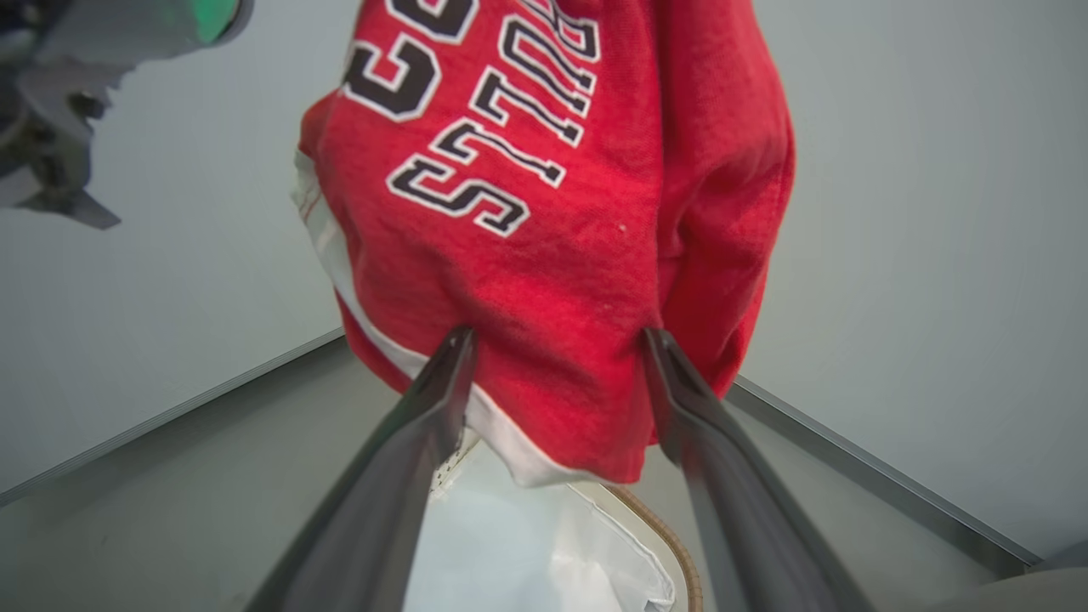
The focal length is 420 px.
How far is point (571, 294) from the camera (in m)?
0.104
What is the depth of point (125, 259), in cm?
37.6
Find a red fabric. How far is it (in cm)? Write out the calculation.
Location: (636, 252)
Edges: (348, 241), (773, 241)
Apparent size = 773 - 348 = 425 px
Actual size: about 10.6 cm
Distance = focal length * actual size / apparent size = 420 * 10.6 / 425 = 10.5 cm
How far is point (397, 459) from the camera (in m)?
0.070
